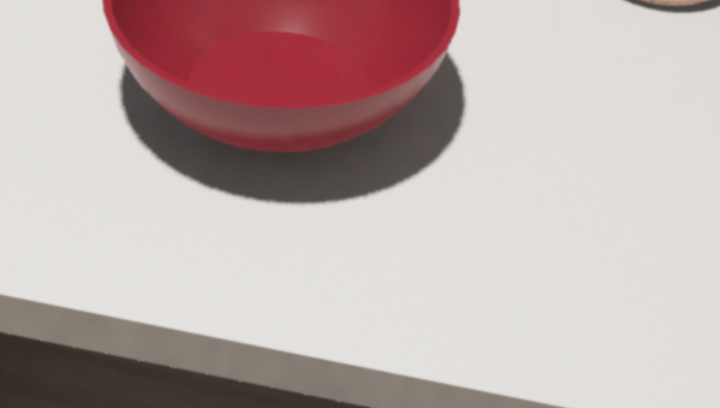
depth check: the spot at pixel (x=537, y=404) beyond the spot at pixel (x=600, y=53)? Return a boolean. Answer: false
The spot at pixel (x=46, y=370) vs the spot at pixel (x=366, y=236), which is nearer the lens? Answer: the spot at pixel (x=366, y=236)
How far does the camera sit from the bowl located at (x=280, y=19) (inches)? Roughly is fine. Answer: about 23 inches
